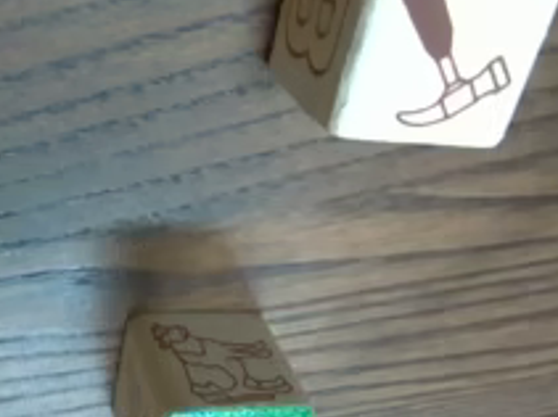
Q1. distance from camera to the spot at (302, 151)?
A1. The depth is 0.168 m.

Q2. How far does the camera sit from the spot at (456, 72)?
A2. 0.135 m from the camera.

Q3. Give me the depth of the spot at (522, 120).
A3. Roughly 0.183 m from the viewpoint.

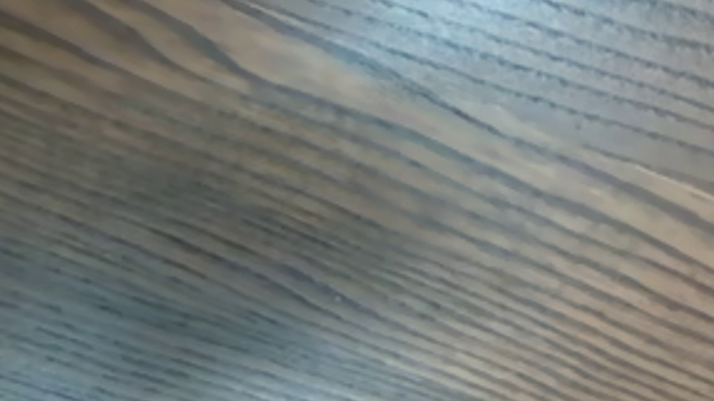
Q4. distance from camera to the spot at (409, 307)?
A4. The depth is 0.206 m.

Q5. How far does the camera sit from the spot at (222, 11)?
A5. 0.182 m from the camera.

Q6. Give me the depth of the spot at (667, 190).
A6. Roughly 0.205 m from the viewpoint.

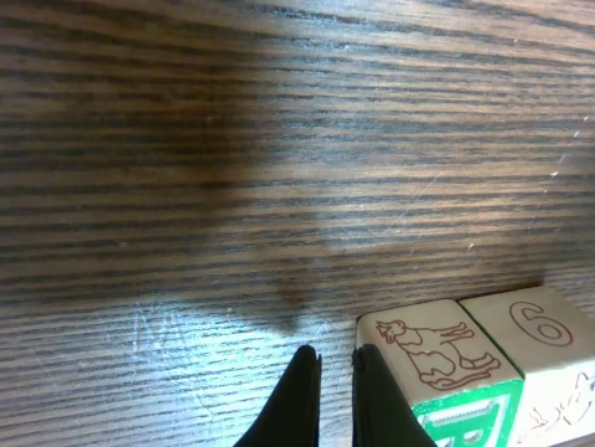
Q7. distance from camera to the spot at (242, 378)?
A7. The depth is 0.108 m.

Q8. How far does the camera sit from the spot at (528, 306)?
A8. 0.107 m from the camera.

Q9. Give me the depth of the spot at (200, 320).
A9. Roughly 0.098 m from the viewpoint.

